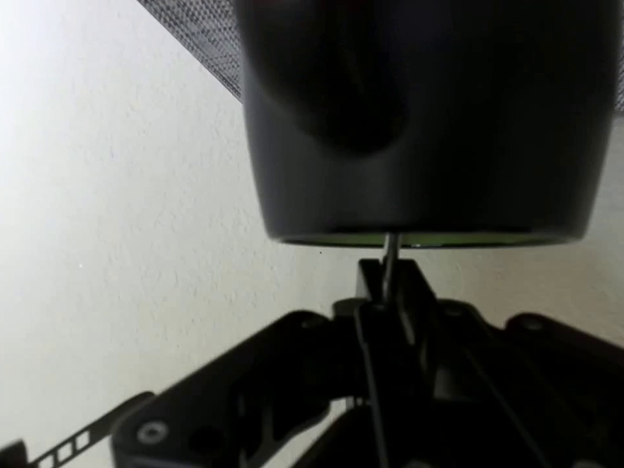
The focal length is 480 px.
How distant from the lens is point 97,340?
0.44 m

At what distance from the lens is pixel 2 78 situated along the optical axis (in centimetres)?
45.0

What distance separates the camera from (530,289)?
367 millimetres

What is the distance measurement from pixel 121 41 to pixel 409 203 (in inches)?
16.18

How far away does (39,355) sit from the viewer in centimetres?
45.7

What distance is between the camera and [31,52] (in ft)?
1.45

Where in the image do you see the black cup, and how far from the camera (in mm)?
(431, 130), 97 mm

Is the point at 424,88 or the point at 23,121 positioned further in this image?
the point at 23,121

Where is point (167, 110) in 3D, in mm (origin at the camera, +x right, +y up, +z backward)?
(-127, 108, -416)

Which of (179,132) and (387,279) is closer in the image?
(387,279)

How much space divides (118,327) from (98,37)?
26.6 cm

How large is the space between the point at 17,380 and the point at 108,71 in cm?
31.5

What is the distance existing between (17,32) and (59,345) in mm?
301

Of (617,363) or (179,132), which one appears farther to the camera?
(179,132)

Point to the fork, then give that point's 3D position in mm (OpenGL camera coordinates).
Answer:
(392,249), at (25, -5, -151)

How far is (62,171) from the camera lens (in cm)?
44.1

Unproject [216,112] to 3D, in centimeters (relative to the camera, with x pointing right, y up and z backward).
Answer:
(-8.2, 10.4, -40.7)

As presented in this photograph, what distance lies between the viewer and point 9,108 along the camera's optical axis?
0.45m

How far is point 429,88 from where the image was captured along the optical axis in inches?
3.75
